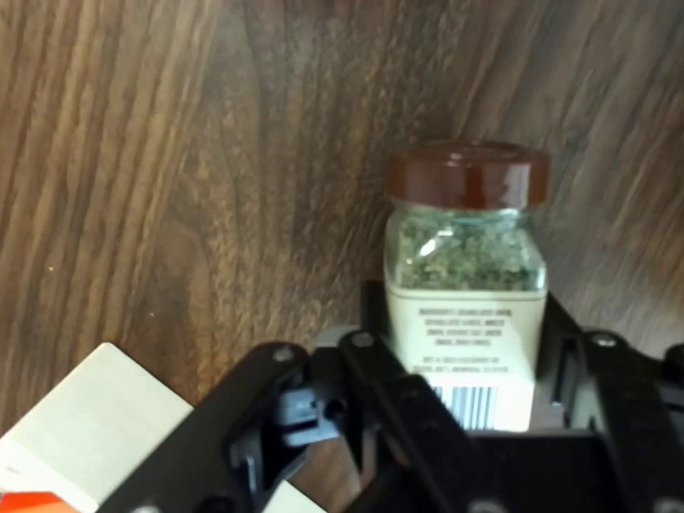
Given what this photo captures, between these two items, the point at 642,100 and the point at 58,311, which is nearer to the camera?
the point at 642,100

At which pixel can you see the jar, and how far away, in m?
(466, 256), 0.135 m

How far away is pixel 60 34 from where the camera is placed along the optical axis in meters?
0.17

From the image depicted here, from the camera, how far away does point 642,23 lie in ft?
0.54

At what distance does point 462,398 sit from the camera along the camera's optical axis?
143mm

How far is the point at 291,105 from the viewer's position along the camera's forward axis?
17.5cm

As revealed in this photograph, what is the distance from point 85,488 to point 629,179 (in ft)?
0.65

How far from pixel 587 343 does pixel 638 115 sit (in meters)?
0.09

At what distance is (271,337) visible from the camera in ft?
0.65

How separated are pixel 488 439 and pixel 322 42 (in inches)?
5.19

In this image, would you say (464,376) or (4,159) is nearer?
(464,376)

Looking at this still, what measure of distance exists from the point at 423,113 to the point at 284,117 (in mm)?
47

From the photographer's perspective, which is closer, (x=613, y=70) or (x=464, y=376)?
(x=464, y=376)

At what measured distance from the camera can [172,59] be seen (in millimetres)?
172

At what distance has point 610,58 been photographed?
0.17 m

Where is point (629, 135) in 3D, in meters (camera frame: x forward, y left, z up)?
(0.175, -0.098, 0.041)

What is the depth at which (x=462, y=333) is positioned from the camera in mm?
138

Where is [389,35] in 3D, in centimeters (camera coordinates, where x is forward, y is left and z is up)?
(16.9, -1.5, 7.1)
